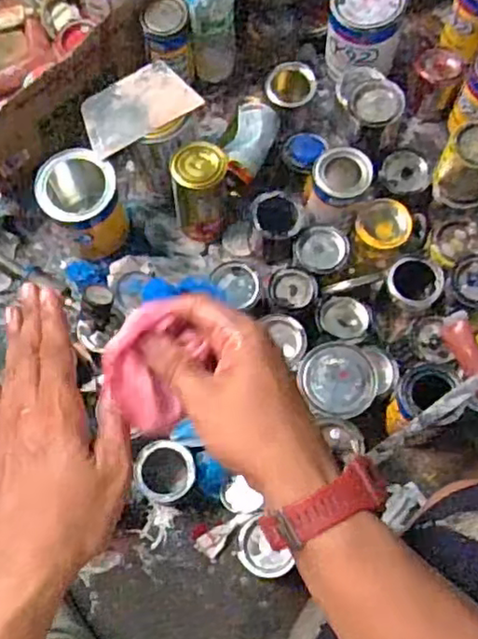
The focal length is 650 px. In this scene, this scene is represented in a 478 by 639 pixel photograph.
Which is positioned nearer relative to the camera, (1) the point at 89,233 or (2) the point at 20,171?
(1) the point at 89,233

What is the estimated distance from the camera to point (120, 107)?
883 millimetres

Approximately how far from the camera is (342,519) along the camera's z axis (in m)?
0.352

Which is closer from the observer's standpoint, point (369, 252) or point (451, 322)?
point (451, 322)

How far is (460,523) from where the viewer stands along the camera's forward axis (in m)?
0.401

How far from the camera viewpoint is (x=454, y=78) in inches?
38.07

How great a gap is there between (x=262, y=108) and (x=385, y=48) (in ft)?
0.665

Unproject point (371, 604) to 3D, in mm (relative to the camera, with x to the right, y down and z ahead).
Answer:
(70, 151, 337)

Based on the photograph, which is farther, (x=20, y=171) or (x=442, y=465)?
(x=20, y=171)

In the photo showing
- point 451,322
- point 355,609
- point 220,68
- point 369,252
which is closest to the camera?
point 355,609

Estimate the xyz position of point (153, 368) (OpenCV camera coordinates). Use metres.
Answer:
(-0.054, 0.031, 0.403)

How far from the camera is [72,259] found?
3.110 feet

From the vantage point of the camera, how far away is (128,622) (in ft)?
2.580

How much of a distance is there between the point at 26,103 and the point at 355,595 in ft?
2.656

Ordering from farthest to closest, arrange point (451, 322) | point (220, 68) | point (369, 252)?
point (220, 68), point (369, 252), point (451, 322)

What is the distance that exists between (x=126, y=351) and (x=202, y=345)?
0.159 feet

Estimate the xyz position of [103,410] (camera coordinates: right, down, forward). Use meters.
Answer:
(-0.085, 0.058, 0.399)

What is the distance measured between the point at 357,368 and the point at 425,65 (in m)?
0.474

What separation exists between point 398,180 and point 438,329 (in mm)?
231

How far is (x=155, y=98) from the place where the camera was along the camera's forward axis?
2.896 feet

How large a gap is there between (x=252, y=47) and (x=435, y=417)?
67.1 cm

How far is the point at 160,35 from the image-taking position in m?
0.940

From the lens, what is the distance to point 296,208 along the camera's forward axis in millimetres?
919
